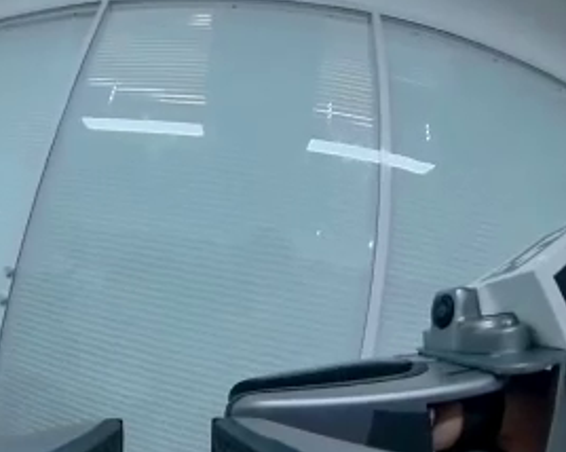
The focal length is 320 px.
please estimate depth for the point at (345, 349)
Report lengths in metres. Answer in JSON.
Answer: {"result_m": 0.856}
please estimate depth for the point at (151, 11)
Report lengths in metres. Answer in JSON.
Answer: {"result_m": 1.100}
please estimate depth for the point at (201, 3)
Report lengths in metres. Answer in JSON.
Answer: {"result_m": 1.134}
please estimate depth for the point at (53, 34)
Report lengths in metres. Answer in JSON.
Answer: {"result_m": 1.031}
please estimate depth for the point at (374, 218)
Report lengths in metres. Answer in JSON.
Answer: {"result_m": 0.969}
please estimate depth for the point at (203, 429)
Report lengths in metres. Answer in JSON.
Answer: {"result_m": 0.737}
